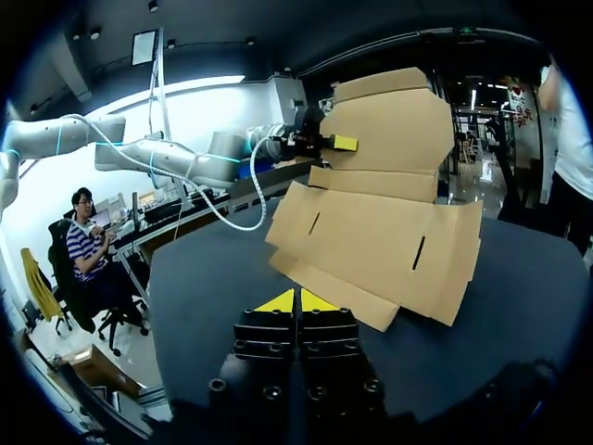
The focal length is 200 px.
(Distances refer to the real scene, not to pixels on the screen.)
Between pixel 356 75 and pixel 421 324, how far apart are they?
4552 mm

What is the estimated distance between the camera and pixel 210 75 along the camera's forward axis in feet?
7.973

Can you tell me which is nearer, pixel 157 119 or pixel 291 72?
pixel 157 119

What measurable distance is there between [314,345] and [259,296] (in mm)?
244

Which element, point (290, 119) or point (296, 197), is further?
point (290, 119)

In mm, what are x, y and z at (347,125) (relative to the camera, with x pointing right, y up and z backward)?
(88, 175, -313)

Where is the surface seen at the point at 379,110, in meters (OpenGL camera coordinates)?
(0.130, 0.181, -0.259)

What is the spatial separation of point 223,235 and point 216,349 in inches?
15.93

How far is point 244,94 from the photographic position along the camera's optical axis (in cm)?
305.0

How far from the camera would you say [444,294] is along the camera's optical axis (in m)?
0.152

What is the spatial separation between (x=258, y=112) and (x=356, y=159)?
12.246ft

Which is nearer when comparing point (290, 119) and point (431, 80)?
point (431, 80)

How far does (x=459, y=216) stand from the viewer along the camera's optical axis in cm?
16.9

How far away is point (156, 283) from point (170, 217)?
37.53 inches

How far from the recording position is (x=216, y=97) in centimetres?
274.9

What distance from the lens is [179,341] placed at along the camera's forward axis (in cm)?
20.5

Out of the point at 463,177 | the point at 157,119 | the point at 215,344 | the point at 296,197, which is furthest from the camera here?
the point at 463,177

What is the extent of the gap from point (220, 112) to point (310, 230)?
350.7cm

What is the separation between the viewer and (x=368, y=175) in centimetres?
29.4

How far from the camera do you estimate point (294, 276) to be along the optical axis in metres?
0.322

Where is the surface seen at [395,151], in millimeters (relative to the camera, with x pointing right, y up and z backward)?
(143, 106, -252)

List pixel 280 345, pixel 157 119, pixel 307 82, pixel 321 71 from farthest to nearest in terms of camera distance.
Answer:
pixel 307 82, pixel 321 71, pixel 157 119, pixel 280 345

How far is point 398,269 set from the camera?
0.212m
